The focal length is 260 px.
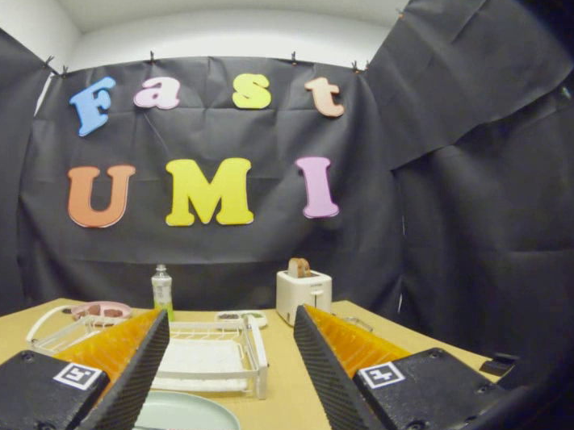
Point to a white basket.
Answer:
(65, 325)

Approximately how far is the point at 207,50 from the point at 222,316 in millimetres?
1530

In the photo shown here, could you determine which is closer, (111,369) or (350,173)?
(111,369)

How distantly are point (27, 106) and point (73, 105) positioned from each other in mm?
271

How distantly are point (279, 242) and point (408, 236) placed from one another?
609 millimetres

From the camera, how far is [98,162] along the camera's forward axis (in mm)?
857

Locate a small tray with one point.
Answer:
(239, 314)

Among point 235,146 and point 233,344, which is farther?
point 235,146

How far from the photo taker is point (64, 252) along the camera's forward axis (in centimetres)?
74.8

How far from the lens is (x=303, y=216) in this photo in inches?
42.75

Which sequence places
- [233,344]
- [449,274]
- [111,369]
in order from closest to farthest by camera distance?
[111,369]
[233,344]
[449,274]

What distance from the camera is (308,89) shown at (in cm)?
122.3

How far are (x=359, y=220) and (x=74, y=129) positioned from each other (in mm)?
1409

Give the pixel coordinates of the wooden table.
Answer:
[282, 412]

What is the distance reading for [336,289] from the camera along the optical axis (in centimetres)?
108.2

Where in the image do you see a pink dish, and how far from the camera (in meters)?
(102,309), 0.634 meters

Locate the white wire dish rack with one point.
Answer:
(215,356)

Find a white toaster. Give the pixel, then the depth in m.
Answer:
[303, 293], 0.680 m

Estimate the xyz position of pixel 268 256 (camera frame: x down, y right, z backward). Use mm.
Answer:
(186, -70, -1017)

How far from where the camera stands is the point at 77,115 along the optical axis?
0.84 metres

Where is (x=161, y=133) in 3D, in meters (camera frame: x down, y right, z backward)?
(-0.406, -0.526, -0.969)

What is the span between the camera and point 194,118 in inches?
40.42

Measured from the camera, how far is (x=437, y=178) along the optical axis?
3.020 feet
